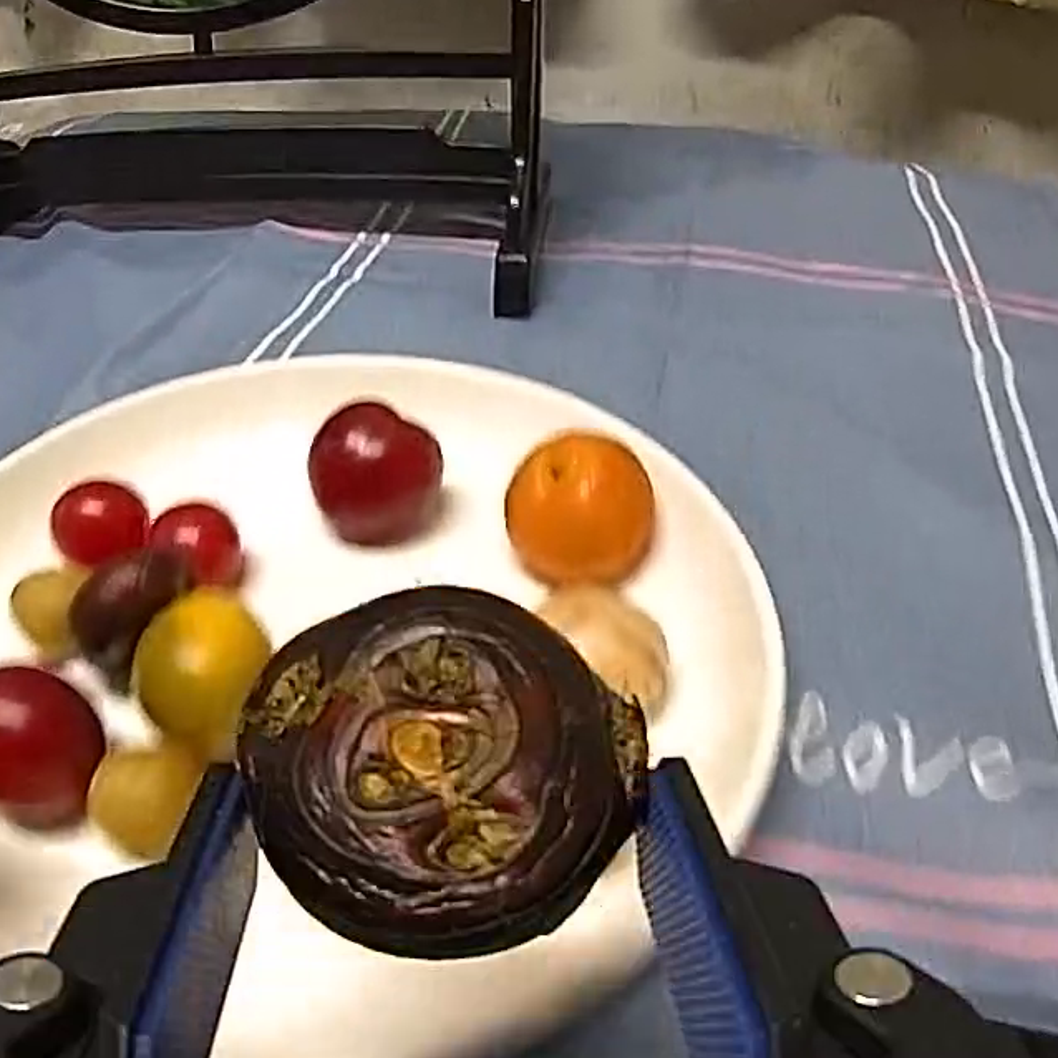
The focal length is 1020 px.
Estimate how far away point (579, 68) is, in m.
1.053
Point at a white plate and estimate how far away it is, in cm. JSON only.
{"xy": [324, 1022], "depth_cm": 19.8}
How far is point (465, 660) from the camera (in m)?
0.112
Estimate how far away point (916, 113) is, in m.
0.966
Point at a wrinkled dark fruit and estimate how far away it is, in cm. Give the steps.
Location: (121, 594)
Opposite edges: (88, 660), (158, 549)
Span in the image = sqrt((158 - 88)^2 + (660 - 549)^2) = 131 px
Physical span: about 3.5 cm
Distance = focal length * physical span / span in the image = 1020 * 3.5 / 131 = 27.3 cm
